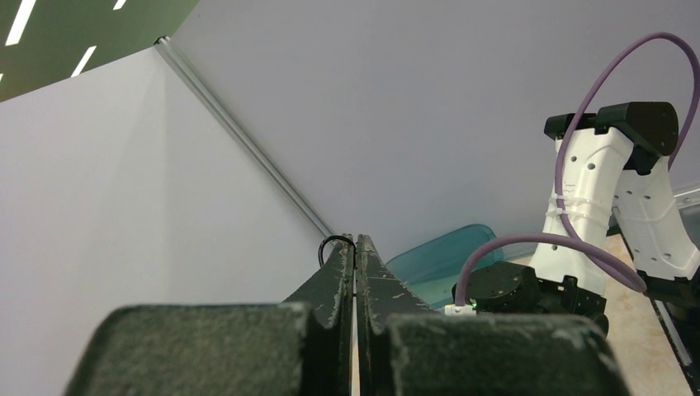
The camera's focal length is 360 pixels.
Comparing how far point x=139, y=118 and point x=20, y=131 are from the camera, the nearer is point x=20, y=131.
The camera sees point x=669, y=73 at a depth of 66.9 centimetres.
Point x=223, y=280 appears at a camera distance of 82.0 centimetres.
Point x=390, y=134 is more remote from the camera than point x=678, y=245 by 42.0 centimetres.
